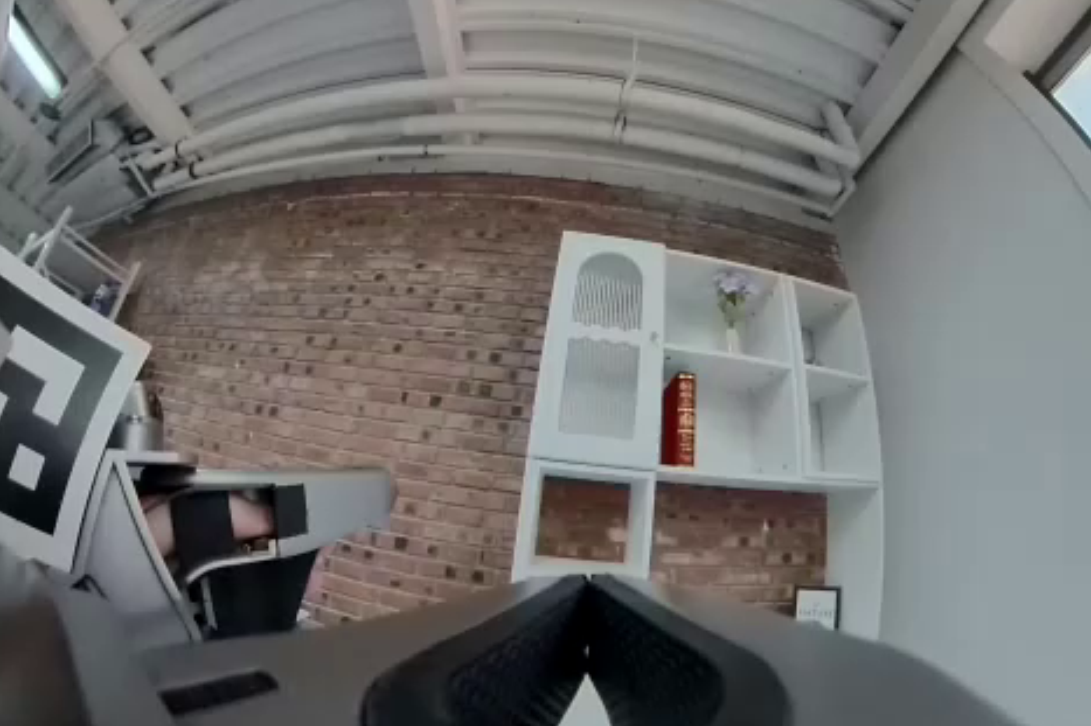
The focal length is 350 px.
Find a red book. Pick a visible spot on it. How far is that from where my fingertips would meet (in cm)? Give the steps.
Where the fingertips would meet: pixel (559, 574), depth ≈ 10.7 cm
Red book: pixel (683, 419), depth ≈ 90.5 cm
Forward = object depth − fingertip depth = 90.5 − 10.7 = 79.8 cm
Right of the fingertips ≈ 27.4 cm
Down from the fingertips ≈ -2.6 cm
Total distance = √(forward² + right² + down²) = √(79.8² + 27.4² + (-2.6)²) = 84.4 cm
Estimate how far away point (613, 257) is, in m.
0.94
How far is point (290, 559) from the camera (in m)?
0.12
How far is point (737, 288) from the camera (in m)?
0.95
